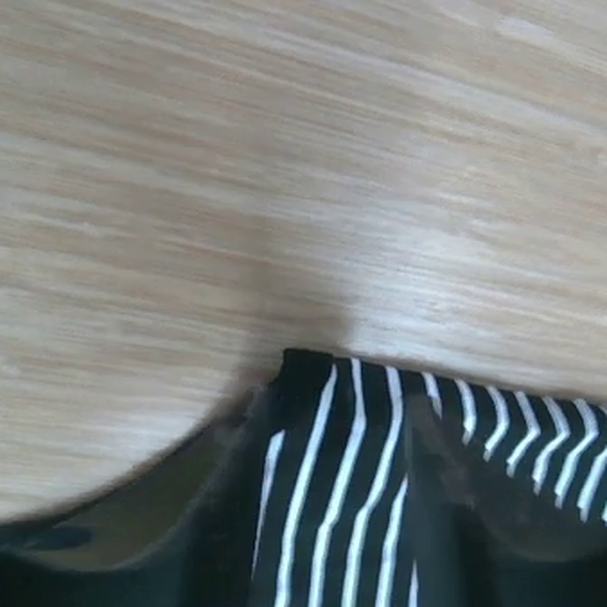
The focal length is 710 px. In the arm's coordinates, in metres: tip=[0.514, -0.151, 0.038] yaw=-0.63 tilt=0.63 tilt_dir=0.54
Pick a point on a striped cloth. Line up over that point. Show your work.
Striped cloth: at (318, 528)
Spot straight below the gripper: (320, 375)
Offset right in the image ≈ -0.001 m
Offset up in the image ≈ -0.041 m
Image right, in the arm's axes = (cos(yaw), sin(yaw)) = (cos(-0.63), sin(-0.63)) = (0.808, -0.589)
Image up, in the arm's axes = (-sin(yaw), cos(yaw)) = (0.589, 0.808)
Move = offset right × image right + offset up × image up = -0.001 × (0.808, -0.589) + (-0.041) × (0.589, 0.808) = (-0.025, -0.033) m
Goal = tip + move = (0.514, -0.151) + (-0.025, -0.033) = (0.489, -0.184) m
Distance to move = √((-0.025)² + (-0.033)²) = 0.041 m
Lined up before moving (within 0.02 m)? 0.041 ≥ 0.02, so no
